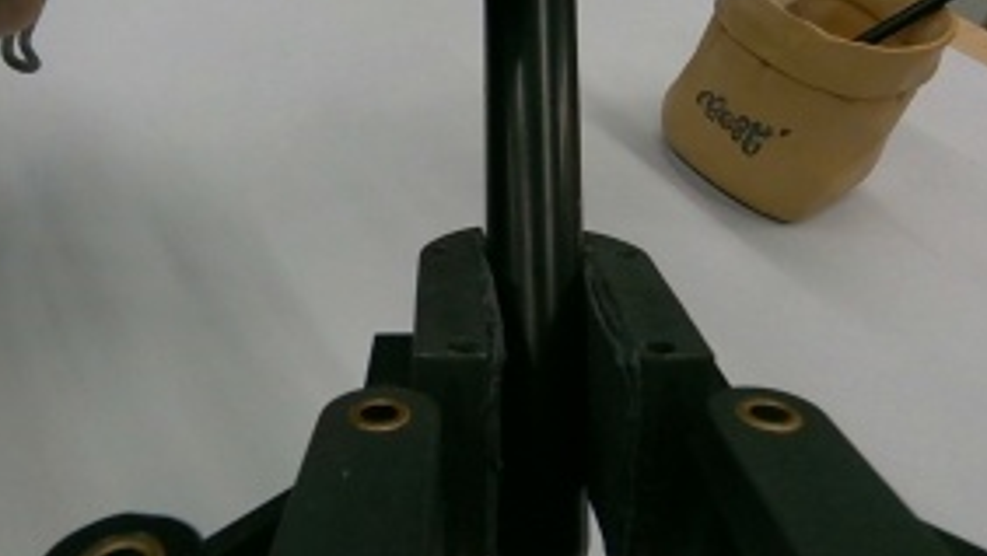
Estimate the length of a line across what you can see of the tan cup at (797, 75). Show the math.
Actual size: about 7.4 cm
Endpoints: (710, 19), (887, 133)
Size in pixels = sqrt((887 - 710)^2 + (133 - 19)^2) = 211 px
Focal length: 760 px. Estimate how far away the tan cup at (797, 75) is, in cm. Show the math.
Distance from the camera = focal length * actual size / size in pixels = 760 * 7.4 / 211 = 26.7 cm
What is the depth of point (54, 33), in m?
0.34
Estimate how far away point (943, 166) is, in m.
0.33
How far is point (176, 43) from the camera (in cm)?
34.2
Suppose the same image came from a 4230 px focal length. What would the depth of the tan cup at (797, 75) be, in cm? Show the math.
Distance from the camera = focal length * actual size / size in pixels = 4230 * 7.4 / 211 = 148.4 cm
